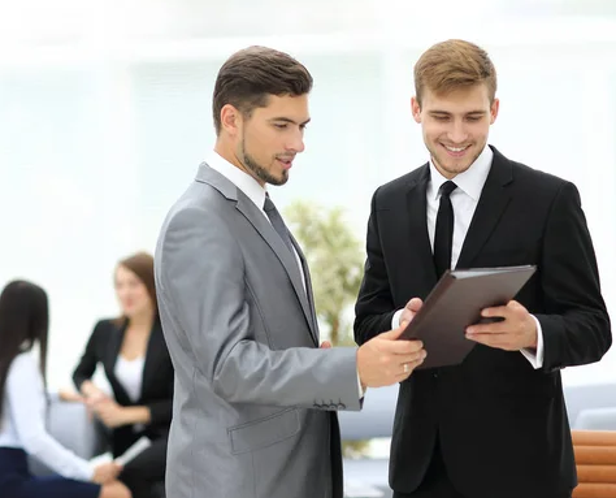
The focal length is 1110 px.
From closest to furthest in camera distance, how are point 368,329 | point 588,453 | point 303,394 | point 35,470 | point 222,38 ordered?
point 303,394
point 368,329
point 588,453
point 35,470
point 222,38

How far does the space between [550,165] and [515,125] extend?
37 cm

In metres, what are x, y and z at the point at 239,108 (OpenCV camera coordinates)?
(-0.14, -0.30, 2.36)

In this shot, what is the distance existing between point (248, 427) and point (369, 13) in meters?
5.79

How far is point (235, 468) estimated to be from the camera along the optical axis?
2251 mm

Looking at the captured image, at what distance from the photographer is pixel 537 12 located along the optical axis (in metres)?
7.61

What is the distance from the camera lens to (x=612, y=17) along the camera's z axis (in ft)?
25.1

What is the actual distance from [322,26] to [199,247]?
5.69 meters

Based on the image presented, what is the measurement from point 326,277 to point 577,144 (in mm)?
2425

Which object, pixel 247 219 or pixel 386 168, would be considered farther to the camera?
pixel 386 168

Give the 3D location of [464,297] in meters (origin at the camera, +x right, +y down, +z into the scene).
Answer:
(0.28, 0.09, 2.02)

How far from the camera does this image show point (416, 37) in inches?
304

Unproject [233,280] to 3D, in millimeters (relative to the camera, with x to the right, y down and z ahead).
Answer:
(-149, 62, 2216)

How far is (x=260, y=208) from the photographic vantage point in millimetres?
2386

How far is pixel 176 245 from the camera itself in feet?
7.37

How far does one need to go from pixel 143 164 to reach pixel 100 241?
2.03 feet

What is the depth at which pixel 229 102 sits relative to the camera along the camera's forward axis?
237 cm

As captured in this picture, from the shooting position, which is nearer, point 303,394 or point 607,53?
point 303,394

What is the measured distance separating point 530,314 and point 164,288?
0.77 metres

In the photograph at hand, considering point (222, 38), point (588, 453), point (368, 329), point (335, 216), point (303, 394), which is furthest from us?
point (222, 38)

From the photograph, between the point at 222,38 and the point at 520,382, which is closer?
the point at 520,382

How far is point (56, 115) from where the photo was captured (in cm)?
786

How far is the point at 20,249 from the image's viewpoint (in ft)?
25.8
